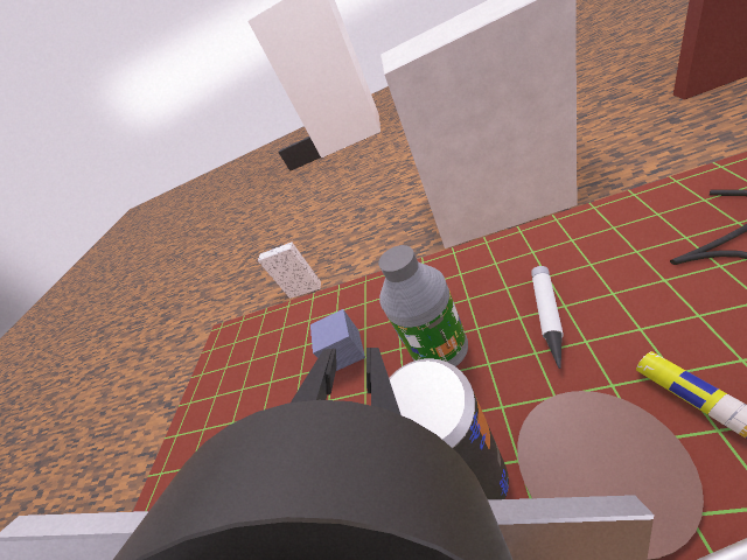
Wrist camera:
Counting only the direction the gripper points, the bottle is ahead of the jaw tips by 10.5 centimetres.
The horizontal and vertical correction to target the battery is 22.9 centimetres right and 4.8 centimetres down.
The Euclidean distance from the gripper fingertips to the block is 19.3 centimetres.
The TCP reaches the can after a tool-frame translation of 4.8 centimetres right, 2.7 centimetres down and 1.0 centimetres back.
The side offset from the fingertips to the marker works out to 17.5 centimetres right.
